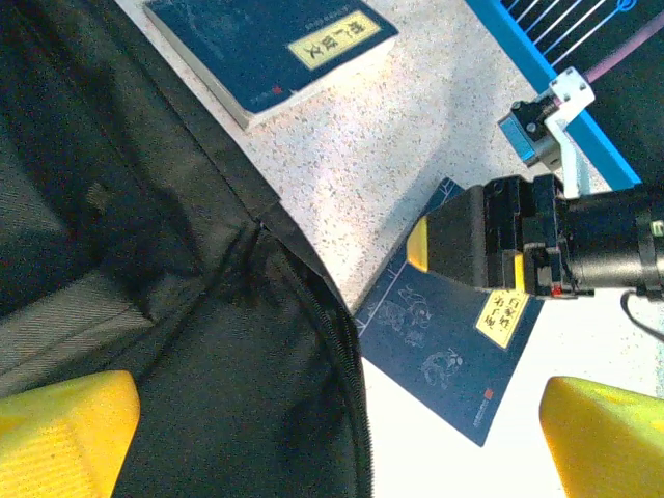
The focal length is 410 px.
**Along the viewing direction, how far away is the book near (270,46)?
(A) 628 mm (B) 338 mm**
(B) 338 mm

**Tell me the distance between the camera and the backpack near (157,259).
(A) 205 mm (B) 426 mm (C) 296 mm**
(A) 205 mm

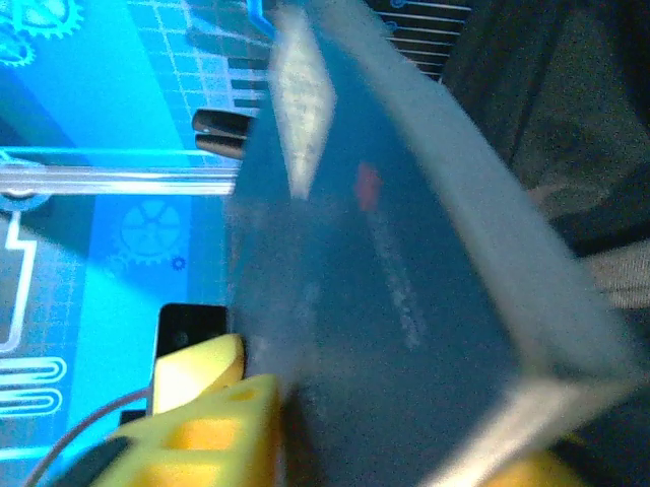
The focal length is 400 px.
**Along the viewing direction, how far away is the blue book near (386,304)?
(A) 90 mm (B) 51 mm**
(B) 51 mm

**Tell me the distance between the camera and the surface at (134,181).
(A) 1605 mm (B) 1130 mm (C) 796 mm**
(C) 796 mm

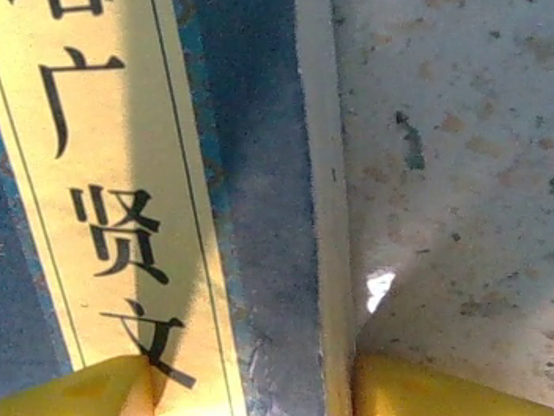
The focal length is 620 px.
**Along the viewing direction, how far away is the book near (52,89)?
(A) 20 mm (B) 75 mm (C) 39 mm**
(B) 75 mm

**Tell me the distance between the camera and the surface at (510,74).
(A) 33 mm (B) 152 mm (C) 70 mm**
(C) 70 mm

